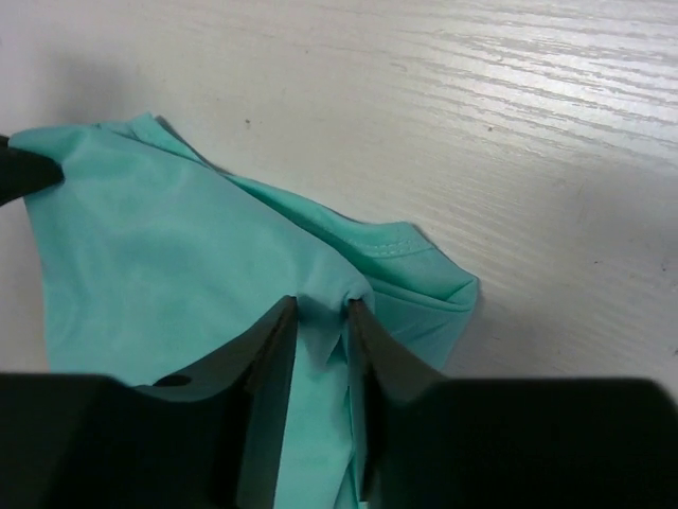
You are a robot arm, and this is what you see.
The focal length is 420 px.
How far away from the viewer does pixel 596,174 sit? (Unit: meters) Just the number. 0.137
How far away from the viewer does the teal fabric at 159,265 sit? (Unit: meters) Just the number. 0.219
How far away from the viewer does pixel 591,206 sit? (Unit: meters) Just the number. 0.140
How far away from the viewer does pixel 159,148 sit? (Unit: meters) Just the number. 0.223
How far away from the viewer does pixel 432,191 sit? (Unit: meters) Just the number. 0.167
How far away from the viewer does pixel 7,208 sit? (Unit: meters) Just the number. 0.366
